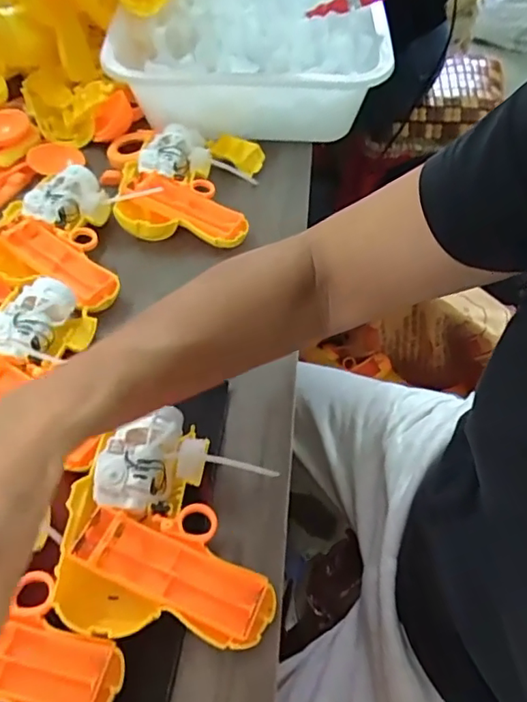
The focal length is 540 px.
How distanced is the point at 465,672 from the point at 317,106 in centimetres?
52.1

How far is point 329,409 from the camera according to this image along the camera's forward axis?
57.3 cm

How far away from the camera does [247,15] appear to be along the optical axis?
0.596 m

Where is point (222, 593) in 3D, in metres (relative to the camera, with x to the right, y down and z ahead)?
(-0.023, 0.141, 0.313)

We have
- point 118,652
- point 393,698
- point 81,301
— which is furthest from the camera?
point 81,301

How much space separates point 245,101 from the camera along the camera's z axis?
558 millimetres

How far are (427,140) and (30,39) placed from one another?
0.770m

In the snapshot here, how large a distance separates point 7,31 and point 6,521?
0.624 metres

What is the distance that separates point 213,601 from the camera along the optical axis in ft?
1.017

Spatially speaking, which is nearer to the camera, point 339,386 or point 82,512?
point 82,512

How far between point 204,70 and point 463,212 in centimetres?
42.6

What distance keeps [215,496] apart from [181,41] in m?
0.515

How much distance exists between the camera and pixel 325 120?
584mm

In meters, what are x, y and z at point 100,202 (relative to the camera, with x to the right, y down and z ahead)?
(-0.150, -0.137, 0.514)

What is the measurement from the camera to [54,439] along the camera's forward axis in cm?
21.9

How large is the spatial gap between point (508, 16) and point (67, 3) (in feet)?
6.601

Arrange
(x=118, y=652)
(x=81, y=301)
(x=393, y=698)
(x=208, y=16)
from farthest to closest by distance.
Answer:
(x=208, y=16)
(x=81, y=301)
(x=393, y=698)
(x=118, y=652)

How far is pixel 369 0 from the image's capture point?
23.60 inches

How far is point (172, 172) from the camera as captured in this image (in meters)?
0.531

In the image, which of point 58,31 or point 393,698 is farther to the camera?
point 58,31

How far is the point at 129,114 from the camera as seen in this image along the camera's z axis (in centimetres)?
60.6

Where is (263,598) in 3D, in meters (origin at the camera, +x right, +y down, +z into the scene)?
(0.000, 0.145, 0.315)

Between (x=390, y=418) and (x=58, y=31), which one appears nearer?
(x=390, y=418)
